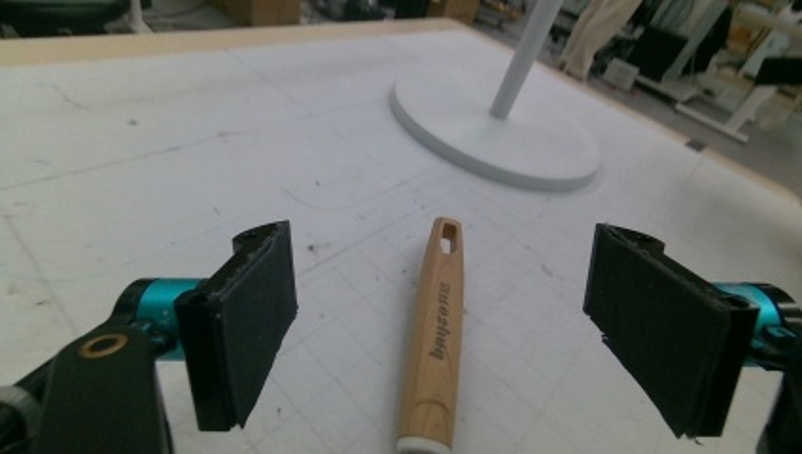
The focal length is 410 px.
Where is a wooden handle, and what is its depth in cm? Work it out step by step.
Pixel: (432, 360)
Endpoints: (413, 334), (460, 338)
Size in the image = √((460 - 413)² + (338 - 334)²) = 47 px
Physical size ≈ 2.1 cm
Depth = focal length · physical size / size in the image = 410 · 2.1 / 47 = 18.3 cm
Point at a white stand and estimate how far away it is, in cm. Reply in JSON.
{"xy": [526, 148], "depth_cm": 35.7}
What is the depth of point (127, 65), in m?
0.317
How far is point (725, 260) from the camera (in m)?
0.325
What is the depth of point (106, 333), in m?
0.063
